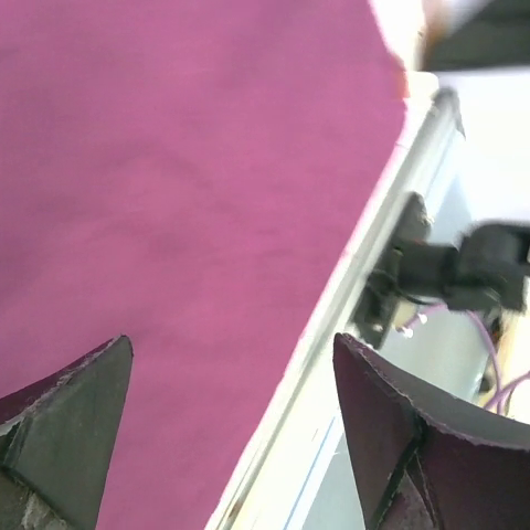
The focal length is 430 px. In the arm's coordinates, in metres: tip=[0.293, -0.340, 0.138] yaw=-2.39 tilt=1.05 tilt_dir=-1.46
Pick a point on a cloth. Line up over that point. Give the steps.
Cloth: pixel (133, 168)
Where the gripper would land: (81, 302)
Offset right in the picture ≈ 0.031 m
Offset up in the picture ≈ 0.074 m
Picture right, in the arm's axes = (cos(yaw), sin(yaw)) = (cos(-2.39), sin(-2.39)) = (-0.731, -0.683)
Picture up, in the arm's axes = (-sin(yaw), cos(yaw)) = (0.683, -0.731)
Move = offset right · picture right + offset up · picture up = 0.031 · (-0.731, -0.683) + 0.074 · (0.683, -0.731) = (0.028, -0.075) m
Target = tip + move = (0.293, -0.340) + (0.028, -0.075) = (0.321, -0.415) m
Length of the move = √(0.028² + (-0.075)²) = 0.080 m
Lined up before the move (within 0.02 m)? 0.080 ≥ 0.02, so no
